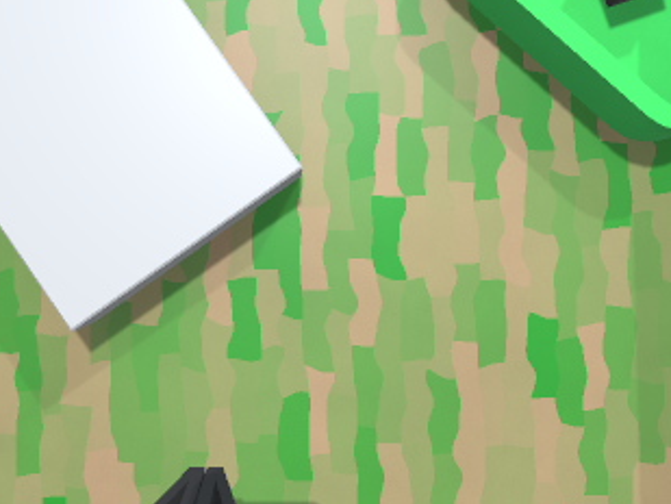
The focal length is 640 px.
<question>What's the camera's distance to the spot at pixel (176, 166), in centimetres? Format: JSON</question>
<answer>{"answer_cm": 20.2}</answer>
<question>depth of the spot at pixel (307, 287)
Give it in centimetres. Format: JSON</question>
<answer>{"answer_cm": 23.2}</answer>
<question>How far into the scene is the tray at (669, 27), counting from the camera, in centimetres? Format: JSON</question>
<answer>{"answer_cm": 23.7}</answer>
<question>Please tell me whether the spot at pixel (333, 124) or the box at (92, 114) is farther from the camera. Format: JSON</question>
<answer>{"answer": "spot at pixel (333, 124)"}</answer>
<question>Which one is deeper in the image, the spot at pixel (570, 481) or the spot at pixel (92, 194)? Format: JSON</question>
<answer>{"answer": "spot at pixel (570, 481)"}</answer>
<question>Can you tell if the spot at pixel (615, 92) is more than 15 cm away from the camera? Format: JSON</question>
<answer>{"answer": true}</answer>
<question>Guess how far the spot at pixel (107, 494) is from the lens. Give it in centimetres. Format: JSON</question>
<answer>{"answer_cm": 22.7}</answer>
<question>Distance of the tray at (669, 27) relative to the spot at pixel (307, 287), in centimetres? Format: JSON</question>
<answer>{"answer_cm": 15.6}</answer>
